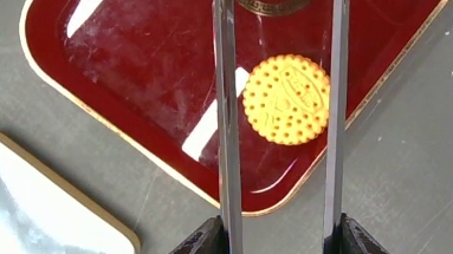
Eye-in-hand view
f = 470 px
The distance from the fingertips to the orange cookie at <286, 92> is 11 cm.
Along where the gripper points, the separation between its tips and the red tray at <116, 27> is 14 cm.
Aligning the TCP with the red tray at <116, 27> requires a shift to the left.
